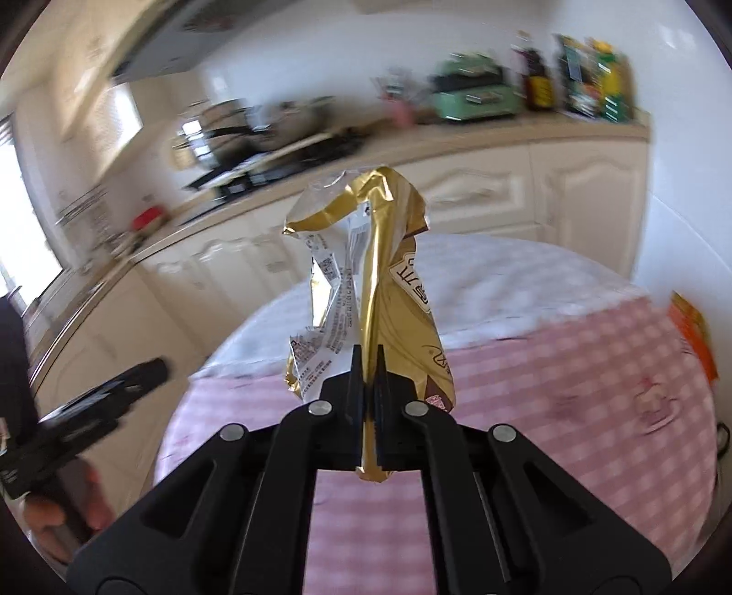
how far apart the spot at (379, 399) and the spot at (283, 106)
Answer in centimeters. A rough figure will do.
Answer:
103 cm.
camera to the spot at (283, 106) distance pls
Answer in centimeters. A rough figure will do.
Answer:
82 cm.
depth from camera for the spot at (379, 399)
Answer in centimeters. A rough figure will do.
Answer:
9 cm.
